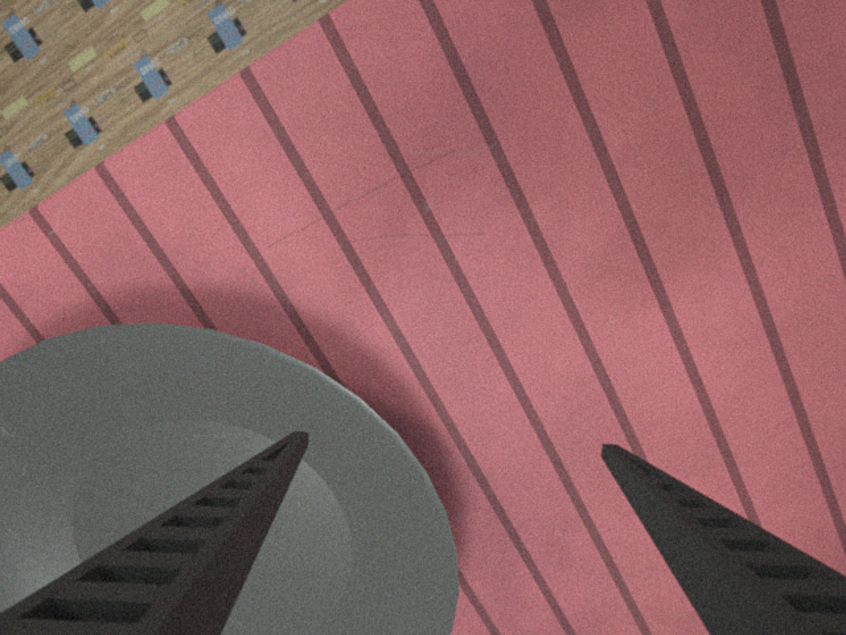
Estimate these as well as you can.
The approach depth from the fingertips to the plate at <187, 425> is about 2.5 inches.
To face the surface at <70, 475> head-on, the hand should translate 7.1 inches to the left and 2.1 inches down.
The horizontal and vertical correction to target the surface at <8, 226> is 7.3 inches to the left and 2.5 inches up.
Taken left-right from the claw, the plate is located 4.7 inches to the left.
